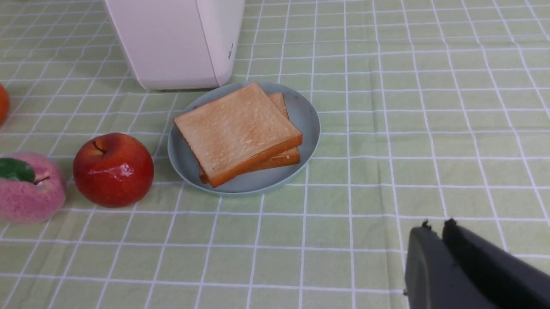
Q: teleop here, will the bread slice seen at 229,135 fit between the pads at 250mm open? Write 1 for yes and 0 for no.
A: 1
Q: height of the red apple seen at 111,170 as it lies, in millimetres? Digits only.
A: 72
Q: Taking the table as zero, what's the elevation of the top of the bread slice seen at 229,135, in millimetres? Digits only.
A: 36
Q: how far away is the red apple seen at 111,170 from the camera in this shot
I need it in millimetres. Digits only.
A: 393
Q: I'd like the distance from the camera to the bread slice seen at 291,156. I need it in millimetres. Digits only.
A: 443
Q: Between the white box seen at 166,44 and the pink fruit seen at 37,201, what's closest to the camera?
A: pink fruit
